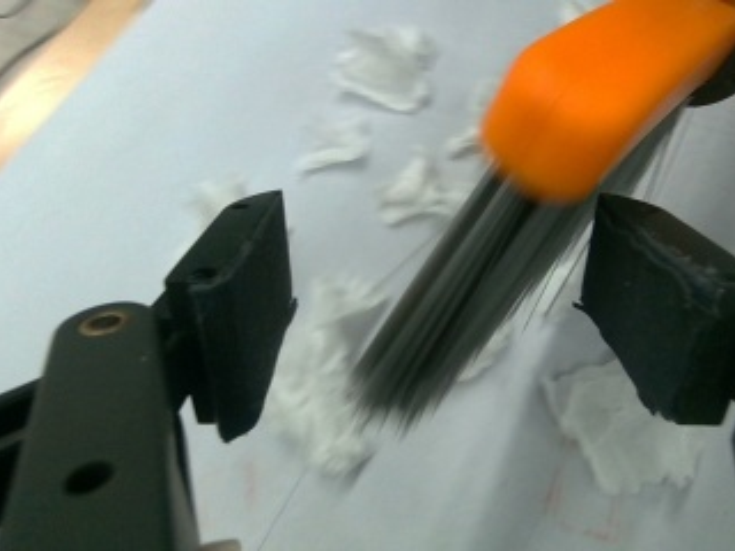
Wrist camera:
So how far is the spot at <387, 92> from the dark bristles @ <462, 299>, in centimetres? ~19.9 cm
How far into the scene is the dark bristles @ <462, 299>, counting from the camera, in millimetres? ~117 mm
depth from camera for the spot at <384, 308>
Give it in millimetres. ~237 mm
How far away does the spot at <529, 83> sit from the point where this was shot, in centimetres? ~9.6 cm
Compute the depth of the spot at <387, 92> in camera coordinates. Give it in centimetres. ~28.3 cm
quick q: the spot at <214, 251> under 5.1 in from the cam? yep
